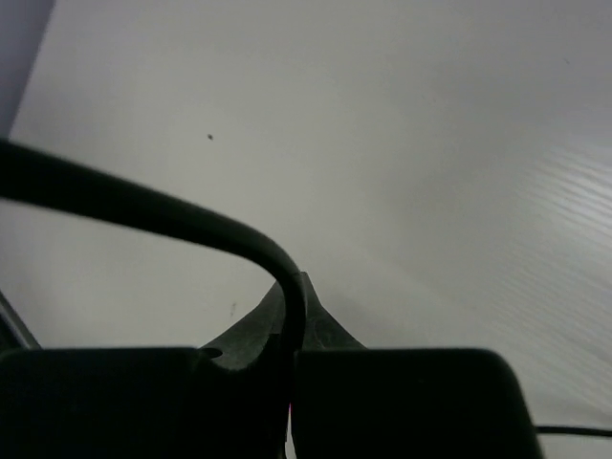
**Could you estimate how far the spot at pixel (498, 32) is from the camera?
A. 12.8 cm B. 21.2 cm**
B

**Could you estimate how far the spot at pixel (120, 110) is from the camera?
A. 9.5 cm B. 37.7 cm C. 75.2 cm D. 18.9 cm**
B

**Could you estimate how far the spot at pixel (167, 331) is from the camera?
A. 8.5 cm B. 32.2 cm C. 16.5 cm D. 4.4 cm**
B

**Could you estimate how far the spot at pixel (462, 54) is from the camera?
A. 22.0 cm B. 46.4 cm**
A

